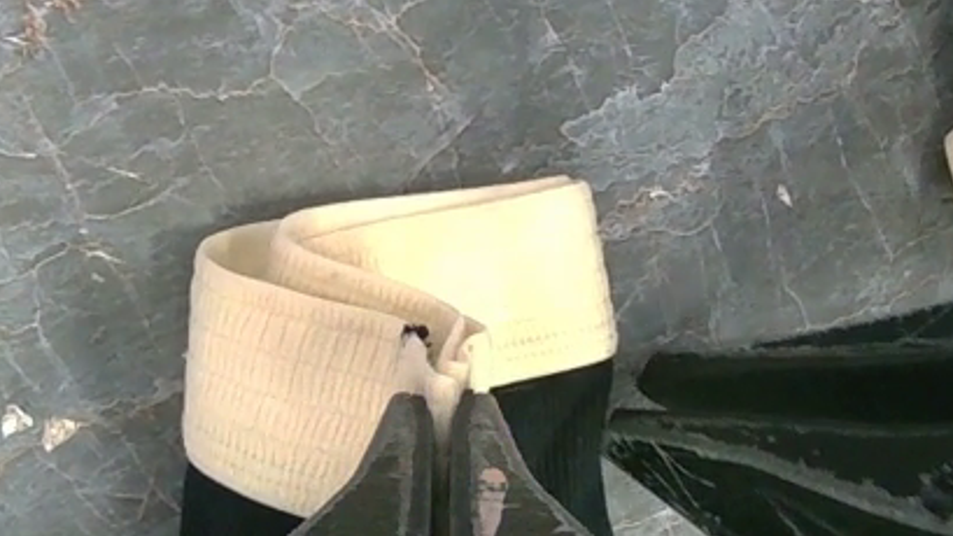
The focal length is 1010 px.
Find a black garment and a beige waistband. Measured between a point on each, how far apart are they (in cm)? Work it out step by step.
Black garment: pixel (234, 527), depth ≈ 17.2 cm
Beige waistband: pixel (474, 264), depth ≈ 17.6 cm
Difference in the image plane ≈ 6.1 cm
Depth difference = 17.6 - 17.2 = 0.4 cm
Straight-line distance = √(difference in the image plane² + depth difference²) = √(6.1² + 0.4²) = 6.1 cm
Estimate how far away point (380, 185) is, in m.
0.192
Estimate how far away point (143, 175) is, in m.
0.174
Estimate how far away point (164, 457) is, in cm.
18.1
